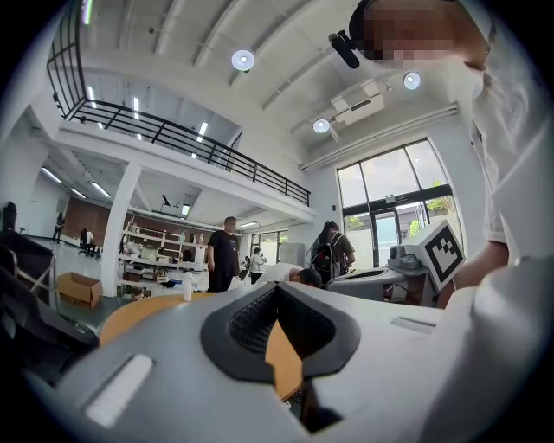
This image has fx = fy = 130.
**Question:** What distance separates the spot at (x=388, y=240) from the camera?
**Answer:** ~10.3 feet.

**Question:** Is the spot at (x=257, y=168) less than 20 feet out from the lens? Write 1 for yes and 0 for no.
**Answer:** 1

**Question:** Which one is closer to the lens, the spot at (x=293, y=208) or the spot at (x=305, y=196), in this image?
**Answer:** The spot at (x=293, y=208).

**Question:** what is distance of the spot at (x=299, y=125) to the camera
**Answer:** ~13.9 feet.

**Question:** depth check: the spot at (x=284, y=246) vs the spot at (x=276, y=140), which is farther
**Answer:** The spot at (x=284, y=246).

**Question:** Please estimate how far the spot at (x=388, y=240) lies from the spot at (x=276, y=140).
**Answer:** ~15.9 feet.

